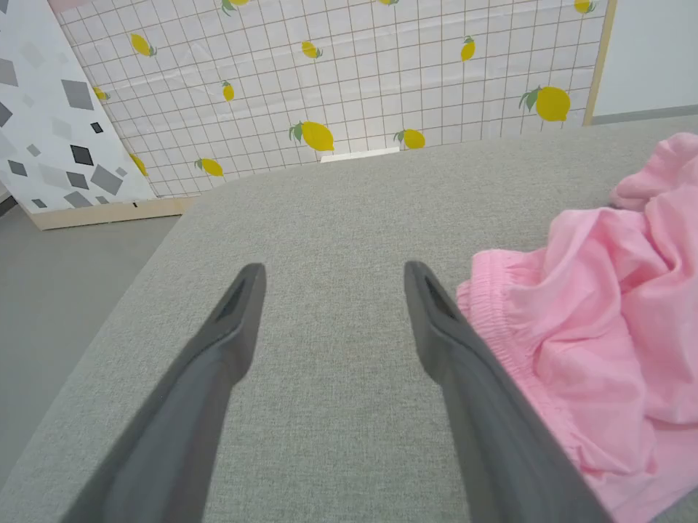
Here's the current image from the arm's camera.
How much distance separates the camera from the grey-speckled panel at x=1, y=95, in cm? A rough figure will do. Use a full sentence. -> The depth of the grey-speckled panel at x=1, y=95 is 89 cm.
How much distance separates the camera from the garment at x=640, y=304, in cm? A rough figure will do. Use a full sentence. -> The depth of the garment at x=640, y=304 is 17 cm.
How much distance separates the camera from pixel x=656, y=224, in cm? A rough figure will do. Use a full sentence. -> The depth of pixel x=656, y=224 is 18 cm.
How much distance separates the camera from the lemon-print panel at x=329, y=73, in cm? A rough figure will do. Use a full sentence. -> The depth of the lemon-print panel at x=329, y=73 is 84 cm.
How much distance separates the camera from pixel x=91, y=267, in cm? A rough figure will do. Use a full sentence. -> The depth of pixel x=91, y=267 is 103 cm.
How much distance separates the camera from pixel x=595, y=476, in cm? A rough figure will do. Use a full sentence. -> The depth of pixel x=595, y=476 is 14 cm.
